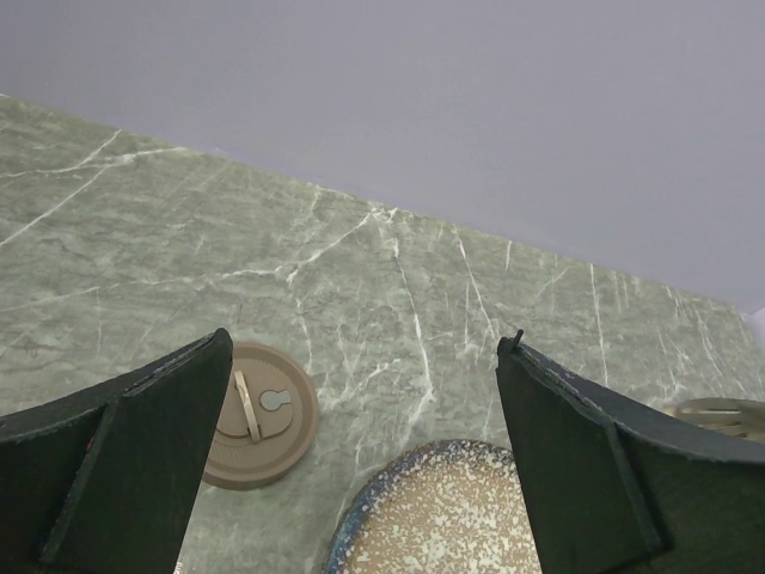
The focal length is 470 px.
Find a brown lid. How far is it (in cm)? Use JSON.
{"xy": [269, 413], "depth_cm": 37.1}
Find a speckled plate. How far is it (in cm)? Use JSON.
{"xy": [442, 511], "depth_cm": 38.6}
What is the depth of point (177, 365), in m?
0.113
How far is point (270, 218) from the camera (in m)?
0.519
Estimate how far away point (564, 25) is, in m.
0.458
